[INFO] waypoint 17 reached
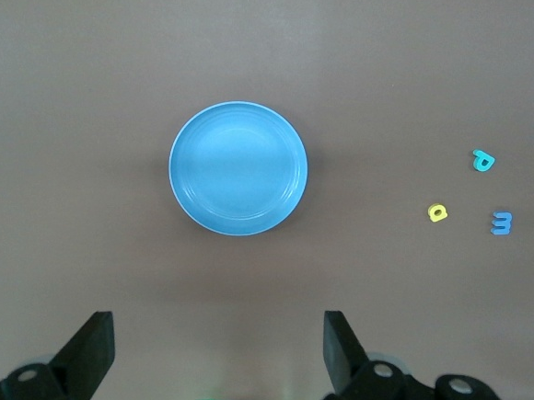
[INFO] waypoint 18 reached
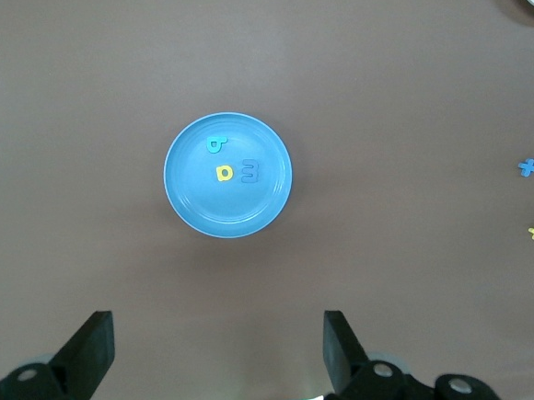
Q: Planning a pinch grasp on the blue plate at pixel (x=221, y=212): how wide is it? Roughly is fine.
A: About 198 mm.
